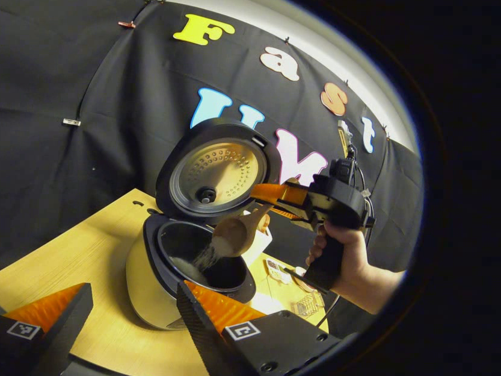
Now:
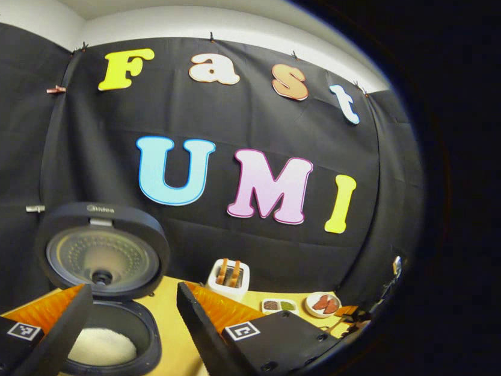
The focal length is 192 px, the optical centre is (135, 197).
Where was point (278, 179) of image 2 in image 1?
[300, 163]
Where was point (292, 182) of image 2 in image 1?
[309, 169]
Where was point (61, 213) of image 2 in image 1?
[233, 124]
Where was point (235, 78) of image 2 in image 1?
[295, 77]
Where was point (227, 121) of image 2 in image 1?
[278, 104]
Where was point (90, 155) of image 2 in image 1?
[150, 87]
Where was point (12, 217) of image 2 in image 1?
[47, 126]
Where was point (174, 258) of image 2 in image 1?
hidden
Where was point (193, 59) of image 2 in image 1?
[266, 48]
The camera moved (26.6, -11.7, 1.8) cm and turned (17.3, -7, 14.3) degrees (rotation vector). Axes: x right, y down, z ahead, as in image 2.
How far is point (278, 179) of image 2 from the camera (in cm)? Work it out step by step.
In image 1: (300, 163)
Lens distortion: too large to triangulate
Estimated depth ≈ 61.4 cm
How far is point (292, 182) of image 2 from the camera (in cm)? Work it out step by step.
In image 1: (309, 169)
Lens distortion: too large to triangulate
Estimated depth ≈ 58.7 cm
